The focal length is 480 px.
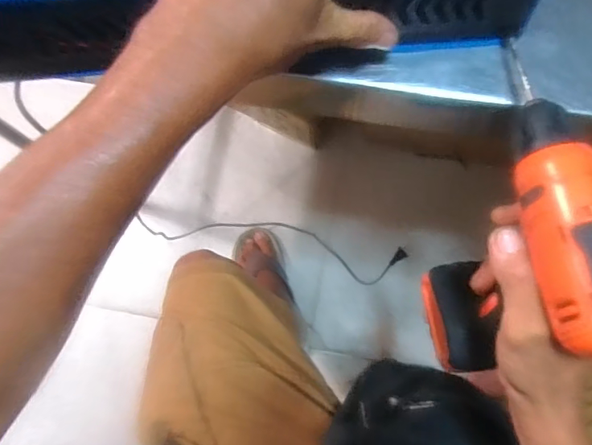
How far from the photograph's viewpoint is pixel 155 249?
108.8 centimetres

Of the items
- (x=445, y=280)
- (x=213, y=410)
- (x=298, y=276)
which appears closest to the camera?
(x=445, y=280)

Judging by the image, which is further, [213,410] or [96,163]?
[213,410]

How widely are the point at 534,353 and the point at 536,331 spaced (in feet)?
0.05

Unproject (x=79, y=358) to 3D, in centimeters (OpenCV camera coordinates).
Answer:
(-46.5, 29.3, 107.3)

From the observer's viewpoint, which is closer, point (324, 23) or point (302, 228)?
point (324, 23)

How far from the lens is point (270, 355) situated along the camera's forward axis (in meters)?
0.52

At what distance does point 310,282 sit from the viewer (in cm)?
105.4

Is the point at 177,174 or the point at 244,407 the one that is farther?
the point at 177,174

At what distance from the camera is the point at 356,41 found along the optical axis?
293 millimetres

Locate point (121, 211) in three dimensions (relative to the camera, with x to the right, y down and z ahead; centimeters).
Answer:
(-8.3, -0.5, 23.7)

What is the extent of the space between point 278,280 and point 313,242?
114 mm

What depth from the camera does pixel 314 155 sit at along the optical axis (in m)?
1.07

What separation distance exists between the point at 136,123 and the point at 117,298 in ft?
3.12

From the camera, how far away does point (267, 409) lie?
48.3 cm

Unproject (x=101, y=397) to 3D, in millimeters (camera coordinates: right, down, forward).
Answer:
(-430, 389, 1103)

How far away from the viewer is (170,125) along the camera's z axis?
0.23 metres

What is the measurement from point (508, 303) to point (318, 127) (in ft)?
2.70

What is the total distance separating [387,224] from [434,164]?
0.528 ft

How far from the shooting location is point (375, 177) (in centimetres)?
104.7

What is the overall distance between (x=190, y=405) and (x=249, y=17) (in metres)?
0.38

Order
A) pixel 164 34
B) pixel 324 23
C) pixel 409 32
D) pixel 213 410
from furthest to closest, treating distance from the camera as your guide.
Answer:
pixel 213 410 > pixel 409 32 > pixel 324 23 > pixel 164 34

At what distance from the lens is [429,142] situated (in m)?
0.99
